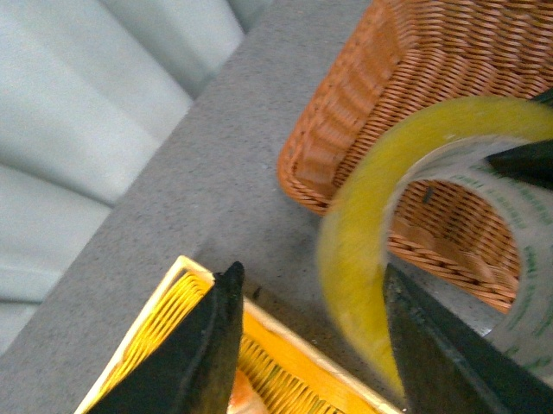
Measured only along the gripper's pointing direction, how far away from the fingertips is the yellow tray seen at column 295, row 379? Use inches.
About 4.0 in, forward only.
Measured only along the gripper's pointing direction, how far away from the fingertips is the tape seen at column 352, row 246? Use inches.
About 0.3 in, forward only.
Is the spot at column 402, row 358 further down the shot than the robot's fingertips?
Yes.
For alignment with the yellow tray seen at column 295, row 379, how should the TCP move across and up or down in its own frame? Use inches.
Move the gripper 0.2 in right and 7.9 in down.
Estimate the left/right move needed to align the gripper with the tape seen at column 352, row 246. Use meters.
Estimate: 0.013 m right.
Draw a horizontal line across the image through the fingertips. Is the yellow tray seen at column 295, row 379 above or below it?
The yellow tray seen at column 295, row 379 appears below the fingertips in the image.
